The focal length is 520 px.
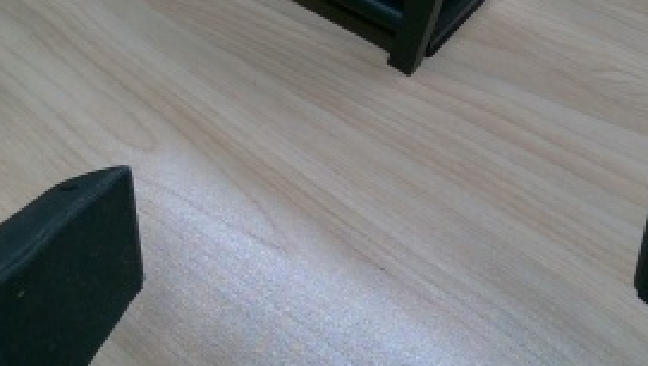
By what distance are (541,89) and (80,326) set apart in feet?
0.565

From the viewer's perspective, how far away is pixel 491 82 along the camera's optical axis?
7.36 inches

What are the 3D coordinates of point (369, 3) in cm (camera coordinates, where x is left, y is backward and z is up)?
(-1.7, -18.4, 6.5)

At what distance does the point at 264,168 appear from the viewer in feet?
0.477

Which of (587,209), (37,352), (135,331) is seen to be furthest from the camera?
(587,209)

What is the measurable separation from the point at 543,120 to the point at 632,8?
12.0 cm

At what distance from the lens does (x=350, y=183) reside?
0.482ft

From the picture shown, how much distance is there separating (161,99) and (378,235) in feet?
0.251

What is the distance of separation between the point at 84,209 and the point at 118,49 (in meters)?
0.109

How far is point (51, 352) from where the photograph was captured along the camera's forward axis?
6.8 cm

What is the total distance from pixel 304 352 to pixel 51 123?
93 mm

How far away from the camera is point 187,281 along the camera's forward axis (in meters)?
0.121

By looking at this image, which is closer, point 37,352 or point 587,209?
point 37,352

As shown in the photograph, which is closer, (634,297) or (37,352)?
(37,352)

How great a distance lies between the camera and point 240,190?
0.457 ft

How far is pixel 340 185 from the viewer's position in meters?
0.146

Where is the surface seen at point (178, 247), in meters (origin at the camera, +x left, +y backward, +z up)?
(0.035, -0.126, -0.015)

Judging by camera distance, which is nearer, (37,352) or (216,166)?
(37,352)

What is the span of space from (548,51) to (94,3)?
175mm

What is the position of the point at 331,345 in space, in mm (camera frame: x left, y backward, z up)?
(-2, -117, -36)

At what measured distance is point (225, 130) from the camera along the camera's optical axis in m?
0.152

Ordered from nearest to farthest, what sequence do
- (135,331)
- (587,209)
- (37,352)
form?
(37,352)
(135,331)
(587,209)

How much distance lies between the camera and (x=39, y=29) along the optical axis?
168 millimetres
